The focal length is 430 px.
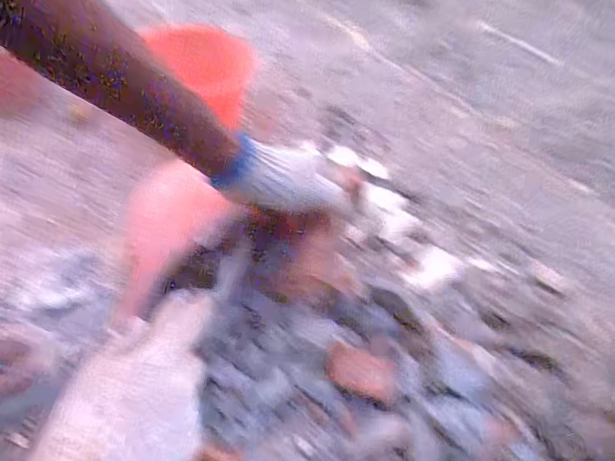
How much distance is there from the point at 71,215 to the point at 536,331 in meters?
0.684

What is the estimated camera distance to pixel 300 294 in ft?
1.757

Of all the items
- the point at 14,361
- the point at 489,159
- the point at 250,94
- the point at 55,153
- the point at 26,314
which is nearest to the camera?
the point at 14,361

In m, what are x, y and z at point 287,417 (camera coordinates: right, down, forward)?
(-0.022, 0.199, 0.463)

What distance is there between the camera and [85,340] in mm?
546

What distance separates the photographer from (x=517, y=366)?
490 mm

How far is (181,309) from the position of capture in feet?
1.244

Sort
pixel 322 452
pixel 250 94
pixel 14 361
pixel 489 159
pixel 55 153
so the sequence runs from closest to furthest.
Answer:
pixel 322 452
pixel 14 361
pixel 55 153
pixel 250 94
pixel 489 159

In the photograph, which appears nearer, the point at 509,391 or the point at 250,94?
the point at 509,391

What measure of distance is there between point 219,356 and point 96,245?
0.293 m

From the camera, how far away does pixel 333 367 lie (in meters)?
0.491

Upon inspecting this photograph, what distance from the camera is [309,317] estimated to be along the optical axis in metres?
0.521

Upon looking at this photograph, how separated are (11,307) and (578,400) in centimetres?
69.1

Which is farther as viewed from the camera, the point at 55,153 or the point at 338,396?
the point at 55,153

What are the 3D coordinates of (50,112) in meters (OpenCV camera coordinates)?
(-0.466, -0.214, 0.790)

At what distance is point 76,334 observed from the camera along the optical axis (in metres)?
0.549

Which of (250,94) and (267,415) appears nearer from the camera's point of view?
(267,415)

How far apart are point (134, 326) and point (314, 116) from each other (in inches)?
27.88

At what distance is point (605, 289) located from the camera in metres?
0.683

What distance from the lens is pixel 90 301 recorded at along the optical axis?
22.91 inches

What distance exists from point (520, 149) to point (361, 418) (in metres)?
0.740

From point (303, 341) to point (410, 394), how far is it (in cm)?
13.0

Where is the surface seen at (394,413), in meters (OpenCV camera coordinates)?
(0.093, 0.195, 0.464)
